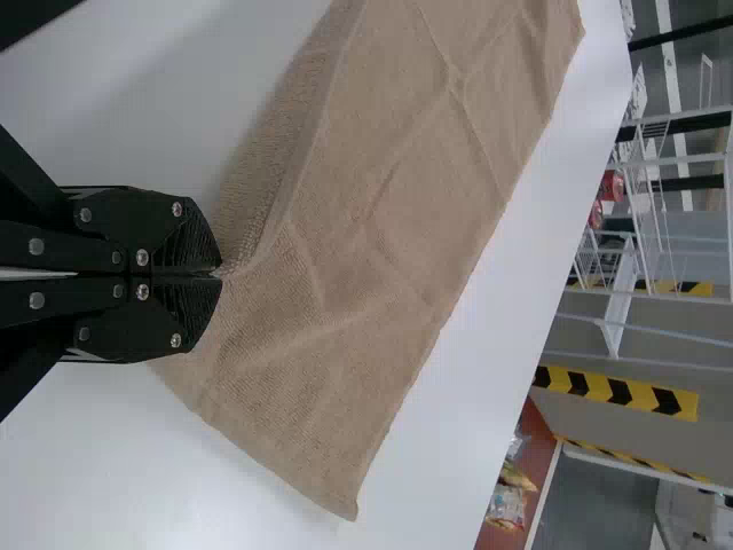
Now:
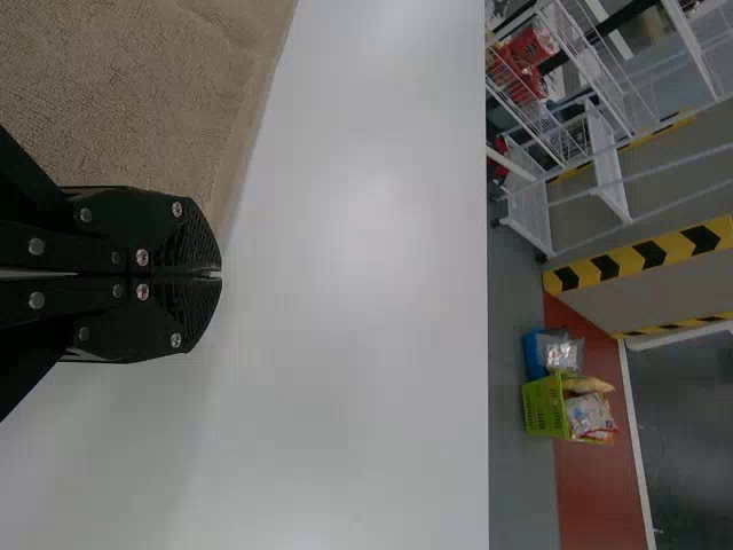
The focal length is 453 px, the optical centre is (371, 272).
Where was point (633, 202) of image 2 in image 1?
[625, 345]
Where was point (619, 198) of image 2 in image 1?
[615, 337]
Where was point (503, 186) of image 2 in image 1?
hidden
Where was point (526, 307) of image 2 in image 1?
hidden
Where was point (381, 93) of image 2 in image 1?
[494, 319]
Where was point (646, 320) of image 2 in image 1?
[589, 439]
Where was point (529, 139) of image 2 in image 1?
hidden
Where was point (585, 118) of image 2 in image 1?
[620, 255]
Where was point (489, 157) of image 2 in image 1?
hidden
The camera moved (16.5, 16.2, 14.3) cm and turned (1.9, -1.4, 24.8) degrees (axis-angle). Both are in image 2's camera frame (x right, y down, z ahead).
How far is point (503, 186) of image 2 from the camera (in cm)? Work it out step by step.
Same point in image 1: hidden, so can't triangulate
Depth ≈ 208.2 cm
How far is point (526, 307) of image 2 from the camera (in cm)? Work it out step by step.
Same point in image 1: hidden, so can't triangulate
Depth ≈ 209.0 cm
